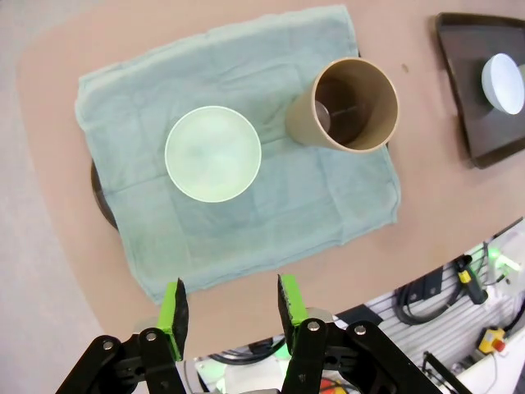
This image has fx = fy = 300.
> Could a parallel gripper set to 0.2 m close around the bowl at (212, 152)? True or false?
true
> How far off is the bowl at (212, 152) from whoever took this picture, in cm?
I'd estimate 39.1 cm.
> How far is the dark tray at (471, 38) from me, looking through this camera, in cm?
I'd estimate 39.8 cm.
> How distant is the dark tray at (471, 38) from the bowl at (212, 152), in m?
Somewhere around 0.531 m.
